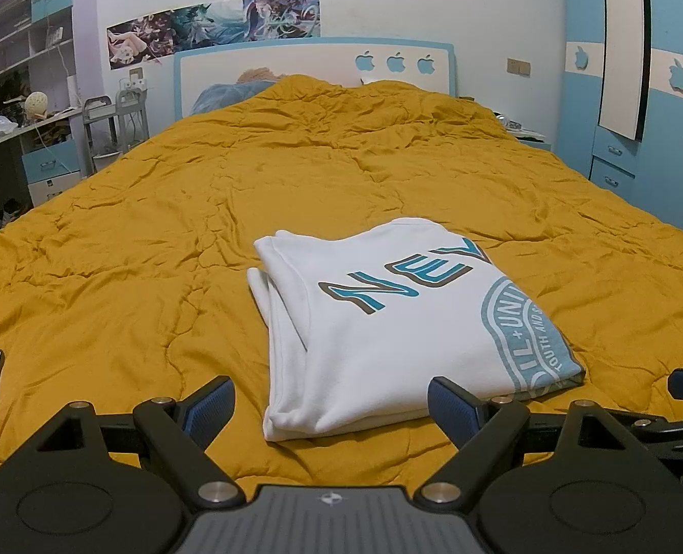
Between pixel (572, 212) and pixel (388, 170), which is further from where the shot was taken?
=> Pixel (388, 170).
Measure the straight-line distance from pixel (455, 196) to pixel (67, 211). Use cm.
=> Approximately 80.6 centimetres.
Is pixel (455, 196) set back farther from the camera than pixel (223, 240)? Write 1 for yes and 0 for no.
=> 1
